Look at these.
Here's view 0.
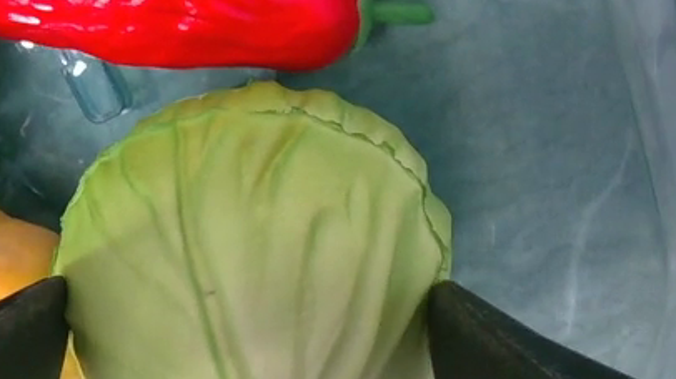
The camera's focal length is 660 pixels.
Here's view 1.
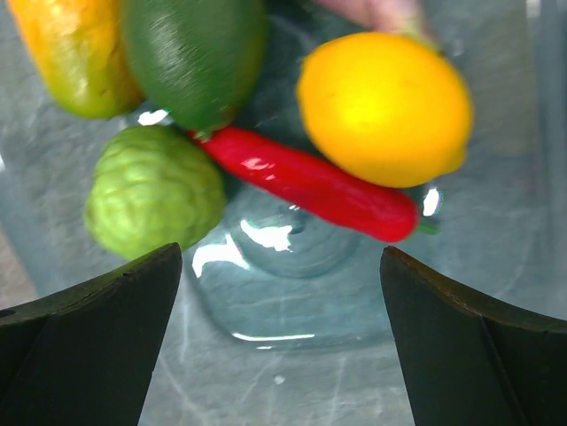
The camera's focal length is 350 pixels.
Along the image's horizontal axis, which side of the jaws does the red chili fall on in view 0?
left
